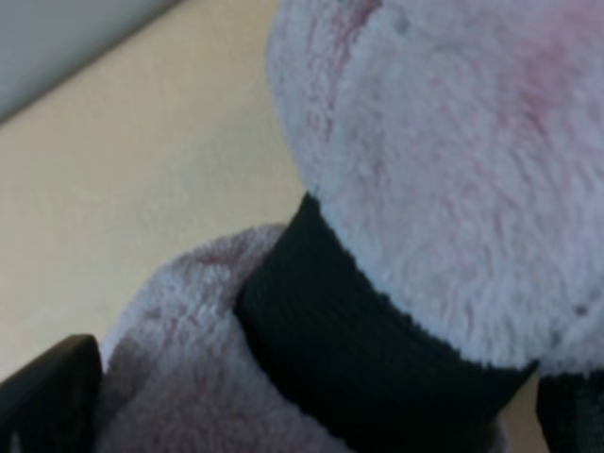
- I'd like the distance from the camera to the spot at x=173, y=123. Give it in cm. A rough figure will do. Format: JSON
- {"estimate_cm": 18}
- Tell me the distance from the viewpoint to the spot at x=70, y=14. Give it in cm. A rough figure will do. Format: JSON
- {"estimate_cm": 19}
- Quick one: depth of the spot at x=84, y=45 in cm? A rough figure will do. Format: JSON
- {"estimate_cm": 19}
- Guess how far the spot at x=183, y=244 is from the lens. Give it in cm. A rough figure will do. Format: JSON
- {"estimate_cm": 19}
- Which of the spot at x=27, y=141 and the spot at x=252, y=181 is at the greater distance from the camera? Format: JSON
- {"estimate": "spot at x=27, y=141"}
